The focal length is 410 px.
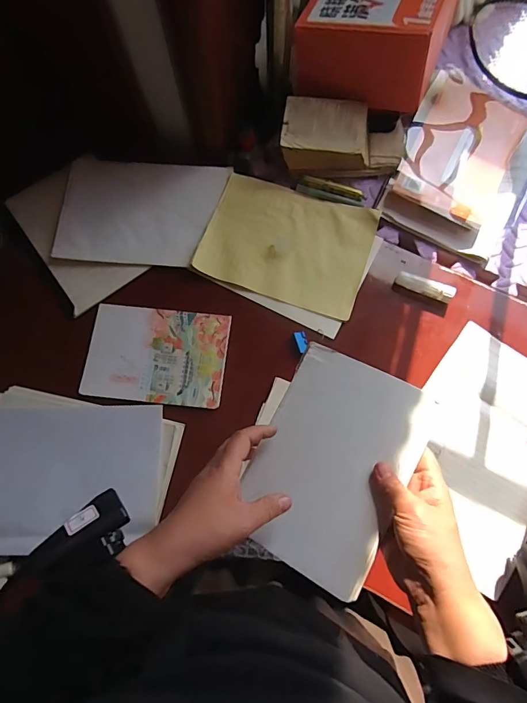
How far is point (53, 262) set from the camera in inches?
25.30

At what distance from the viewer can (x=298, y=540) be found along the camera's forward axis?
1.296ft

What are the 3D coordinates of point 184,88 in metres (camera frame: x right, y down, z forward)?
(-0.112, -0.376, 0.585)

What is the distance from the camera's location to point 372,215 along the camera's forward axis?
64.3 centimetres

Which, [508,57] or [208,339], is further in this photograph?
[508,57]

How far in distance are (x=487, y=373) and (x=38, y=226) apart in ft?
2.36

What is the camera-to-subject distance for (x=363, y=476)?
0.40 meters

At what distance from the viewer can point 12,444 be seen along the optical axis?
0.56 m

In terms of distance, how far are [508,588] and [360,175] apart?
2.028 feet

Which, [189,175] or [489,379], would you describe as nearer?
[489,379]

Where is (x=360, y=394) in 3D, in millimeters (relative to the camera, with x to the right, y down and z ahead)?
(99, 44, 418)

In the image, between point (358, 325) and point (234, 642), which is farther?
point (358, 325)

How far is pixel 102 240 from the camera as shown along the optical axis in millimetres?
650

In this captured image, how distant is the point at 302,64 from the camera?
0.65 meters

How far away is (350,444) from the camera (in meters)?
0.41

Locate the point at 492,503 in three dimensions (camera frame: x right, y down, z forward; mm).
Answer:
(303, 201, 540)

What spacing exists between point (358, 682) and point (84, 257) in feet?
2.04

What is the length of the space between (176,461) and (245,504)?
23.4 cm

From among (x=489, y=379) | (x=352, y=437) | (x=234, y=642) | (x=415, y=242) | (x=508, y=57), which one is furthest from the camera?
(x=508, y=57)

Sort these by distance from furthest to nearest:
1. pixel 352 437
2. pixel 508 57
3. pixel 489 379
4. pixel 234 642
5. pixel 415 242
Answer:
pixel 508 57, pixel 415 242, pixel 489 379, pixel 352 437, pixel 234 642

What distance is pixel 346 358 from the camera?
43.2cm

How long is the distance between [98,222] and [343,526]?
576 mm

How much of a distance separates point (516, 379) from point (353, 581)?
0.38 meters
